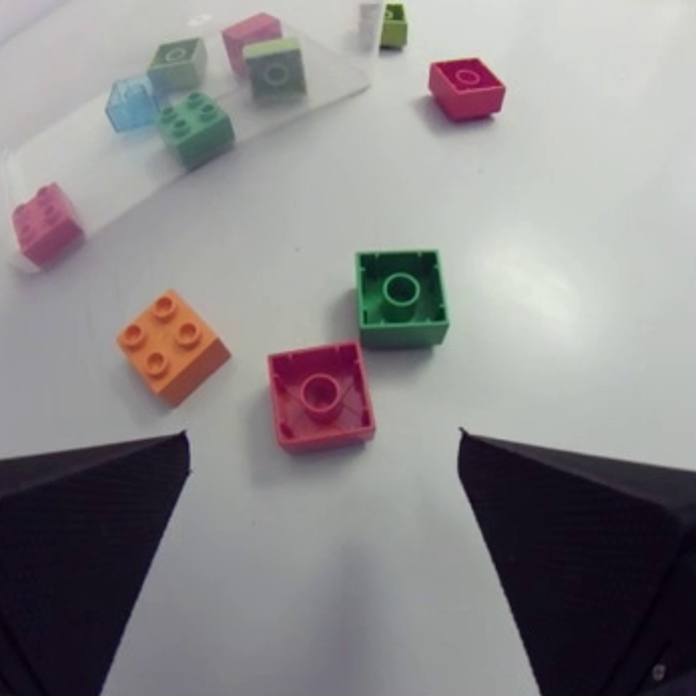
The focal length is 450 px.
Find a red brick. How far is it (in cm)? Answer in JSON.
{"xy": [323, 394], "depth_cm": 15.5}
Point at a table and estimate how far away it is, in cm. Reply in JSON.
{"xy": [662, 241], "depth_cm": 18.6}
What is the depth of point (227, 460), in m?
0.162
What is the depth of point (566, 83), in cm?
24.0
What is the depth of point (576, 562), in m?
0.057
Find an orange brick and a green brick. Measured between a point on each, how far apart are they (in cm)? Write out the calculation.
Orange brick: at (175, 348), depth ≈ 16.2 cm
Green brick: at (402, 299), depth ≈ 17.3 cm
Offset in the image plane ≈ 8.7 cm
Depth offset = 17.3 - 16.2 = 1.1 cm
Total distance = √(offset in the image plane² + depth offset²) = √(8.7² + 1.1²) = 8.8 cm
